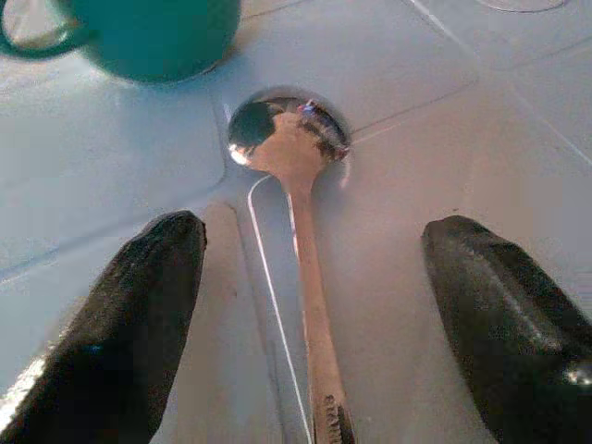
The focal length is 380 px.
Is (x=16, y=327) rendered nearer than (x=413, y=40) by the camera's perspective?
Yes

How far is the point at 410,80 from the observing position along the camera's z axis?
0.516 feet

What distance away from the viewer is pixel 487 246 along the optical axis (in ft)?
0.25

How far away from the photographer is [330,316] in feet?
0.32

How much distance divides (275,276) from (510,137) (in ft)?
0.32

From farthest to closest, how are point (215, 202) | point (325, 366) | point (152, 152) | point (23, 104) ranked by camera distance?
point (23, 104)
point (152, 152)
point (215, 202)
point (325, 366)

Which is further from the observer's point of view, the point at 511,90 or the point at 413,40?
the point at 413,40

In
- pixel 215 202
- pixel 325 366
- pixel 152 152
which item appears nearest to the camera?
pixel 325 366

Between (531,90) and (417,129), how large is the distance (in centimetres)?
5.2

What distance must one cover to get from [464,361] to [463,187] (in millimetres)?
62

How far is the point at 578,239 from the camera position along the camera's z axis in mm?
106

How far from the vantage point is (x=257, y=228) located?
0.12 metres

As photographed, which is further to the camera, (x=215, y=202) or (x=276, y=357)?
(x=215, y=202)

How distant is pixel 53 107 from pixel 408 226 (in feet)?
0.53

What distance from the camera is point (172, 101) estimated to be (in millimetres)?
162

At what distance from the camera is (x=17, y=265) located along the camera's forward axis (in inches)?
4.67

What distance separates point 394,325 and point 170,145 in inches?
4.14

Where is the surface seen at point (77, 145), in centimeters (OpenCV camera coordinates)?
(-8.7, -2.9, 15.2)

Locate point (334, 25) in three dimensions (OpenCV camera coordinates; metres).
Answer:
(0.022, -0.097, 0.190)

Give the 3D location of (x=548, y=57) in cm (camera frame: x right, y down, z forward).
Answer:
(11.0, -6.8, 15.9)

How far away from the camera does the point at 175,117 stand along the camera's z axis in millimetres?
156

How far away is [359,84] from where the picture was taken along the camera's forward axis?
0.16m
